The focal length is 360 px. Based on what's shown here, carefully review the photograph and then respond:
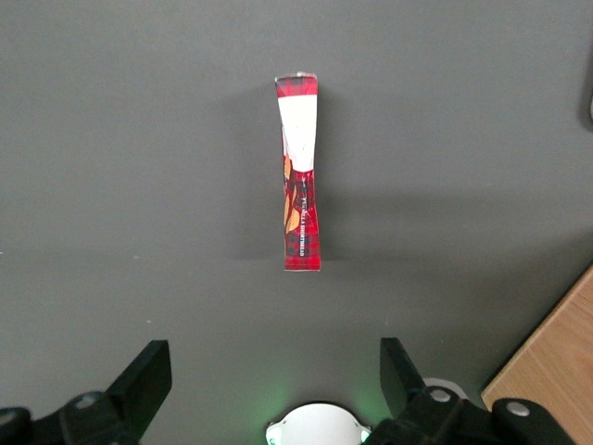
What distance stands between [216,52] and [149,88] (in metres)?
0.10

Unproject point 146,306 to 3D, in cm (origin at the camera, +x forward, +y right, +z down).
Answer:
(55.2, -23.5, 12.2)

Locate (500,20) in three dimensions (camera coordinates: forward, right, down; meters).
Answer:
(0.406, 0.229, -0.235)

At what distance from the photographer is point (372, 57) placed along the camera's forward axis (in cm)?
42.3

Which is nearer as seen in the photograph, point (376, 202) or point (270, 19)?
point (270, 19)

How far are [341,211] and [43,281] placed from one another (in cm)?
45.9

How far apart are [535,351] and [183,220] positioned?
0.55 m

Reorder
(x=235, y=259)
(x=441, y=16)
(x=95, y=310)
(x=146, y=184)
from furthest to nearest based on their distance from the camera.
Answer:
(x=95, y=310) → (x=235, y=259) → (x=146, y=184) → (x=441, y=16)

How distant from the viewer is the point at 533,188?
474 millimetres

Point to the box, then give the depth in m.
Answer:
(300,176), 0.374 m

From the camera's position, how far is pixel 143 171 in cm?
47.7

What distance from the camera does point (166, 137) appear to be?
18.17 inches

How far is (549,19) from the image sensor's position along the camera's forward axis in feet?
1.33

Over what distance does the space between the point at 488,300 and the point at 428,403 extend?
19.90 inches

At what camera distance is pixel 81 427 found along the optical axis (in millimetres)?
92

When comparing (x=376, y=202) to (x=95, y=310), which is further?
(x=95, y=310)

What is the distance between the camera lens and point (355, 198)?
19.09 inches

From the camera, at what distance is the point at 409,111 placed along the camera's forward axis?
443 mm
